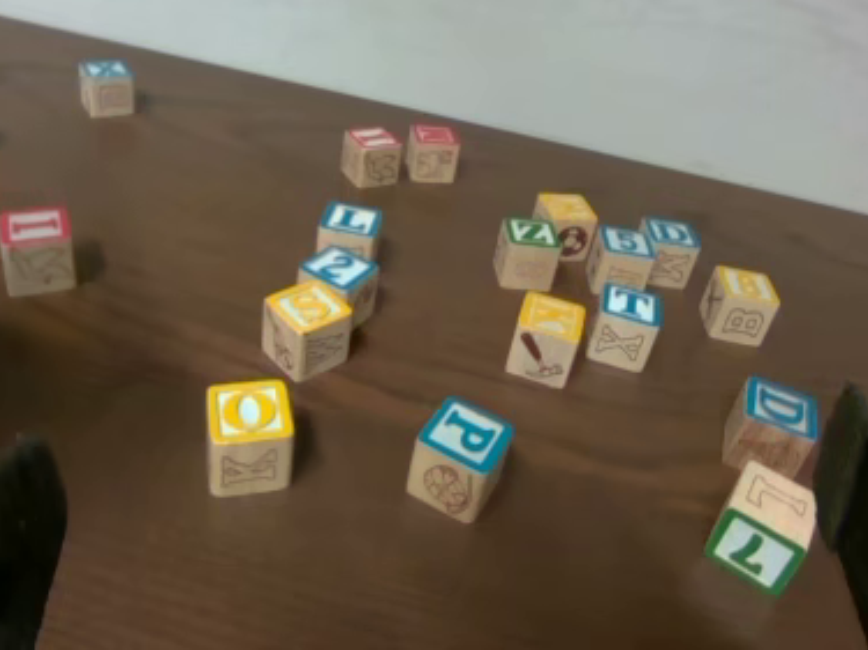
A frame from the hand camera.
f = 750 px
If the image is given a quarter turn counterclockwise, would the block at pixel <466, 438> end up below or above the red-lettered cube at pixel <38, 260>?
=> above
To keep the block at pixel <466, 438> from colliding with the numbered cube at pixel <769, 514>, which sideways direction in the image should it not be moved, right or left?
=> right
If you rotated this photo by 180 degrees, would the red-lettered cube at pixel <38, 260> be the higher of the two, compared with the block at pixel <466, 438>?
=> no
If you scanned the image starting at its left edge, which would you reach last, the numbered cube at pixel <769, 514> or the red-lettered cube at pixel <38, 260>?
=> the numbered cube
In standard image coordinates, where y grows downward, which of the red-lettered cube at pixel <38, 260> or the numbered cube at pixel <769, 514> has the larger y value?
=> the numbered cube
